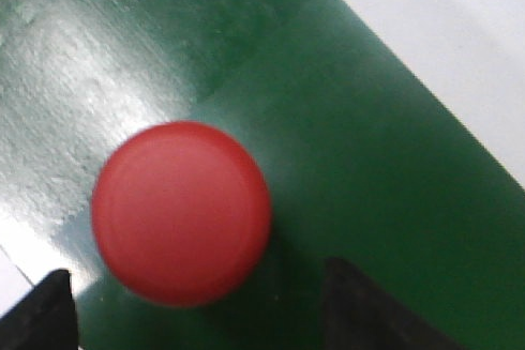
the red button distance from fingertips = 2.3 cm.
